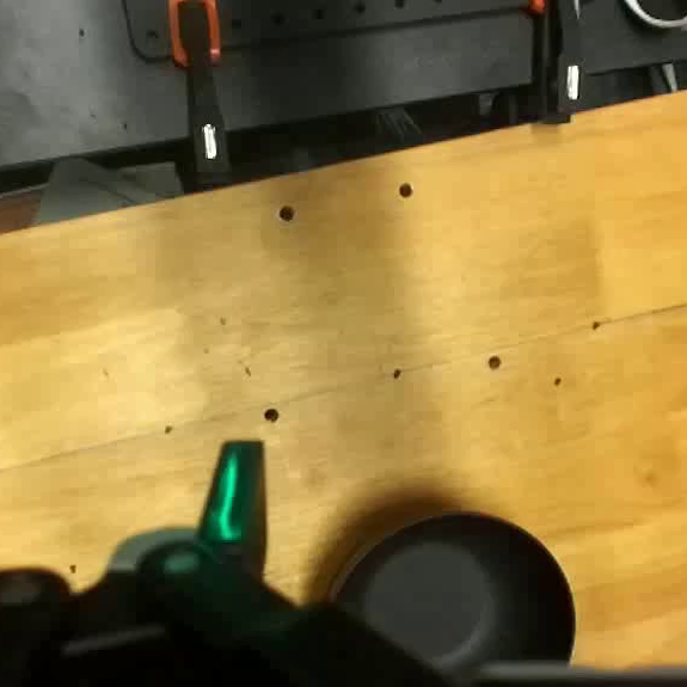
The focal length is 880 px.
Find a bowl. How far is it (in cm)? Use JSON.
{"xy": [437, 592], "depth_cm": 63.9}
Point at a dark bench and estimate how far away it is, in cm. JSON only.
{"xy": [12, 85], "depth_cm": 62.1}
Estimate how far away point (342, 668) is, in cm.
8.7
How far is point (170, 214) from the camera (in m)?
0.576
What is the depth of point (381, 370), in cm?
61.1
